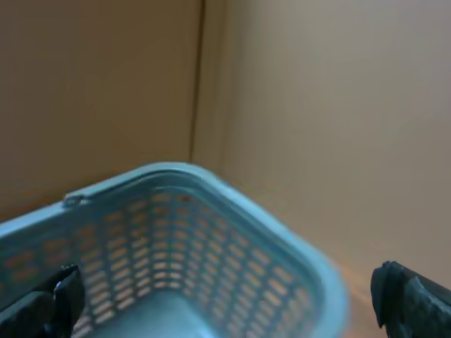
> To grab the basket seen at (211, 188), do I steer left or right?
left
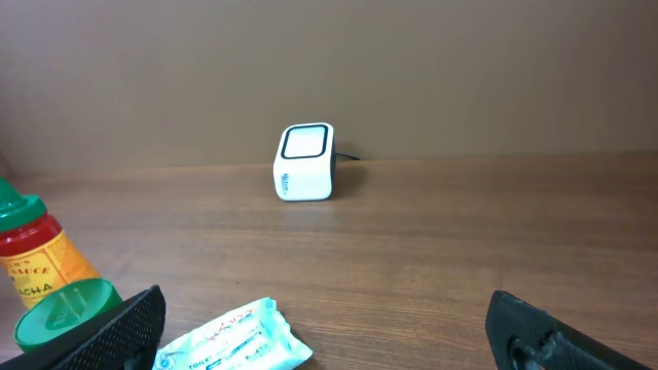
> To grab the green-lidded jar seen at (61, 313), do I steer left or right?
left
